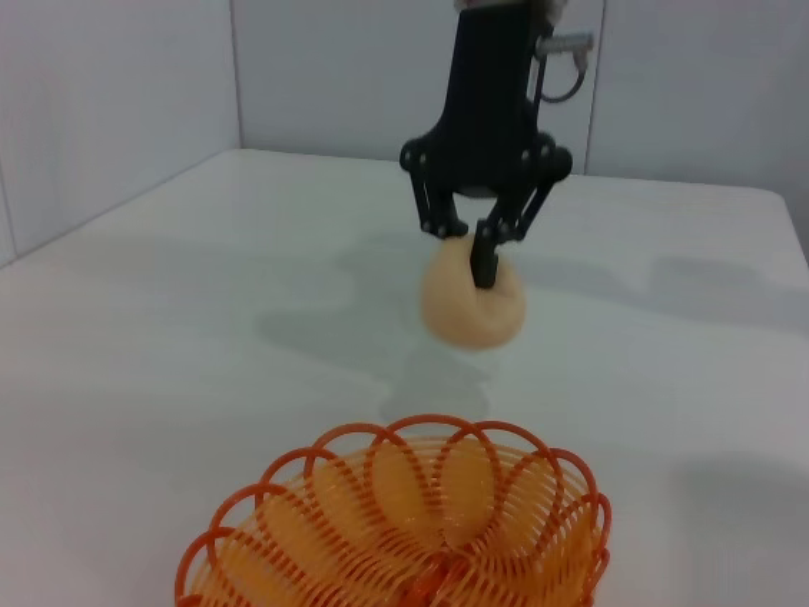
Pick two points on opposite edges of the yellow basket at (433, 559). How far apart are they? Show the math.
Real span ≈ 15.4 cm
Edge pixels: (188, 551), (606, 551)
Span in the image = 606 − 188 = 418 px
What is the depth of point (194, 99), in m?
0.879
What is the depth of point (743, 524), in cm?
40.3
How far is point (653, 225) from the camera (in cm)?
76.8
